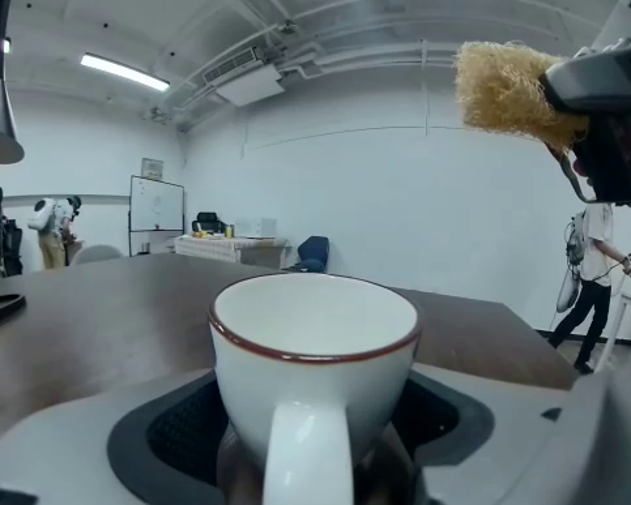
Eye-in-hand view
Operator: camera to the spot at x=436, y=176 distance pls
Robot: 1.84 m
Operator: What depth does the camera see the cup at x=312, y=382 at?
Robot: 0.05 m
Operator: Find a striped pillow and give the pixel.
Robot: not visible
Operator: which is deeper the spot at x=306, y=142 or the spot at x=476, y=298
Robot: the spot at x=306, y=142
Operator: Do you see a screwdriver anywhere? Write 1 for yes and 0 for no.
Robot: 0
